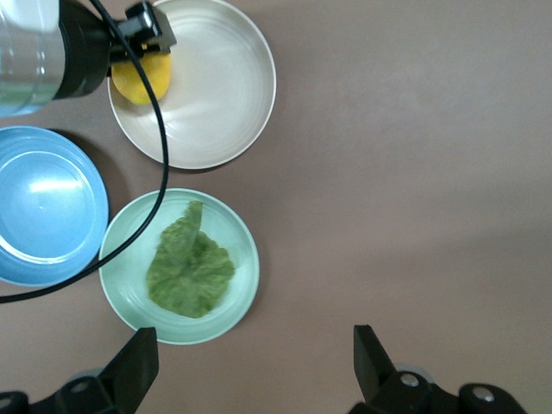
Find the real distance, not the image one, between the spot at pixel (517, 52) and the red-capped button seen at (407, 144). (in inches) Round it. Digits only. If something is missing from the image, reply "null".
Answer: null
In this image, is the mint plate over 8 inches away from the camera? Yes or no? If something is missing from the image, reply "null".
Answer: Yes.
